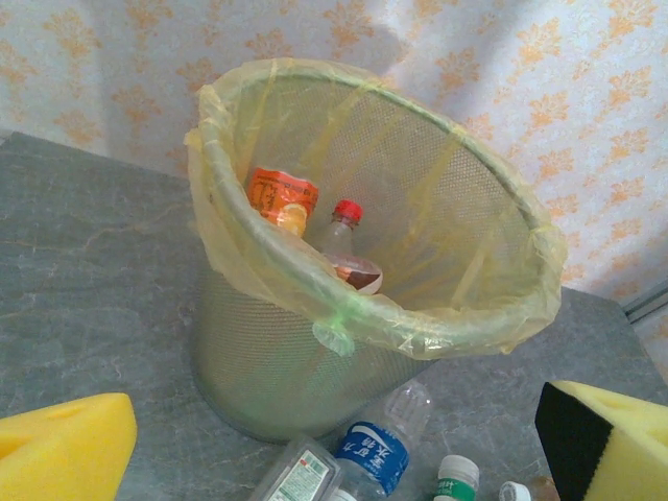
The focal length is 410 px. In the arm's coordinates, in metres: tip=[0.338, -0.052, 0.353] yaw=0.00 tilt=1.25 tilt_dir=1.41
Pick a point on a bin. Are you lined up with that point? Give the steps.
Bin: pixel (344, 303)
Where the gripper would land, going straight down: below the image
Gap right in the image ≈ 0.033 m
Gap up in the image ≈ 0.081 m
Image right, in the arm's axes = (cos(yaw), sin(yaw)) = (cos(0.00), sin(0.00)) = (1.000, 0.000)
Image up, in the arm's axes = (-sin(yaw), cos(yaw)) = (0.000, 1.000)
Move = gap right * image right + gap up * image up = 0.033 * (1.000, 0.000) + 0.081 * (0.000, 1.000) = (0.033, 0.081) m
Goal = tip + move = (0.338, -0.052) + (0.033, 0.081) = (0.371, 0.029) m
Length of the move = sqrt(0.033^2 + 0.081^2) = 0.087 m
Lined up (within 0.02 m)? 0.087 >= 0.02, so no
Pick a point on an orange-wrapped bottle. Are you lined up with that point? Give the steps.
Orange-wrapped bottle: pixel (282, 197)
Where the gripper would land, going straight down: below the image
Gap right in the image ≈ 0.013 m
Gap up in the image ≈ 0.243 m
Image right, in the arm's axes = (cos(yaw), sin(yaw)) = (cos(0.00), sin(0.00)) = (1.000, 0.000)
Image up, in the arm's axes = (-sin(yaw), cos(yaw)) = (0.000, 1.000)
Move = gap right * image right + gap up * image up = 0.013 * (1.000, 0.000) + 0.243 * (0.000, 1.000) = (0.013, 0.243) m
Goal = tip + move = (0.338, -0.052) + (0.013, 0.243) = (0.351, 0.191) m
Length of the move = sqrt(0.013^2 + 0.243^2) = 0.243 m
Lined up (within 0.02 m)? 0.243 >= 0.02, so no
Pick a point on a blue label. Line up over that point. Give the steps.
Blue label: pixel (374, 455)
Where the gripper would land, going straight down: below the image
Gap right in the image ≈ 0.160 m
Gap up in the image ≈ 0.086 m
Image right, in the arm's axes = (cos(yaw), sin(yaw)) = (cos(0.00), sin(0.00)) = (1.000, 0.000)
Image up, in the arm's axes = (-sin(yaw), cos(yaw)) = (0.000, 1.000)
Move = gap right * image right + gap up * image up = 0.160 * (1.000, 0.000) + 0.086 * (0.000, 1.000) = (0.160, 0.086) m
Goal = tip + move = (0.338, -0.052) + (0.160, 0.086) = (0.498, 0.034) m
Length of the move = sqrt(0.160^2 + 0.086^2) = 0.182 m
Lined up before moving (within 0.02 m)? 0.182 >= 0.02, so no
